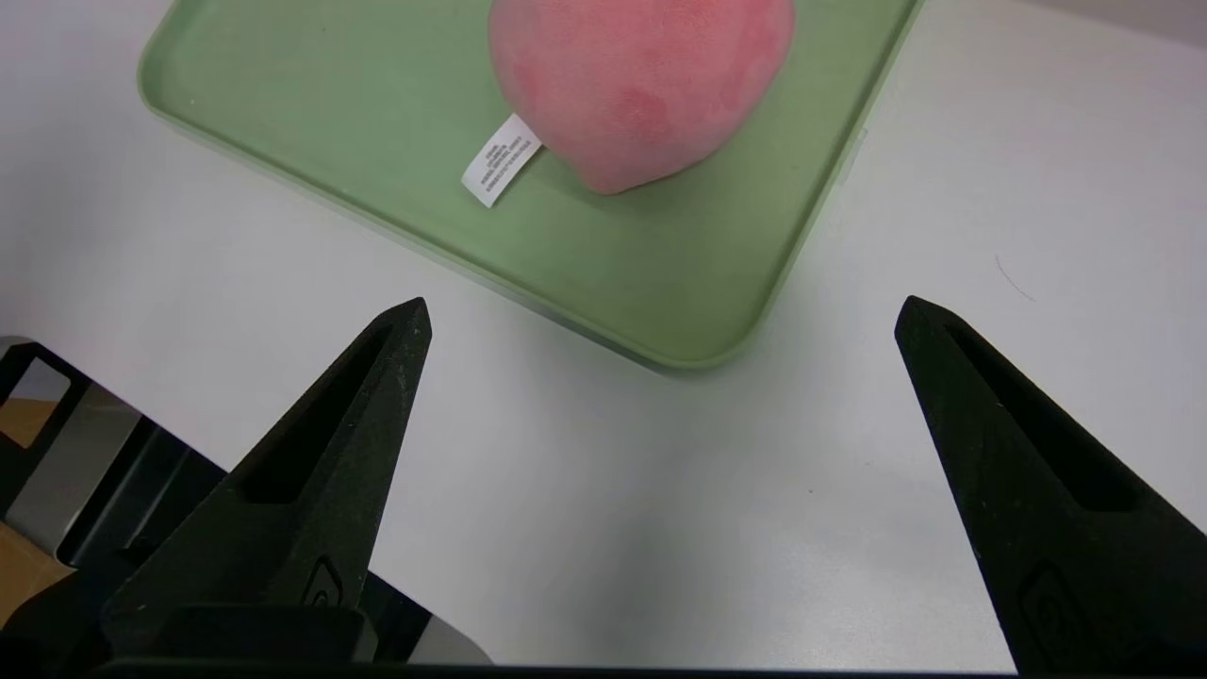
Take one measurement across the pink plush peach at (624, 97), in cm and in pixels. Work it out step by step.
Actual span ≈ 10.7 cm
Endpoints: (504, 97), (761, 97)
Apparent span = 761 - 504 = 257 px
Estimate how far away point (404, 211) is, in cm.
31.0
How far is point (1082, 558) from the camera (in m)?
0.066
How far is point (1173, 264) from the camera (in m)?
0.245
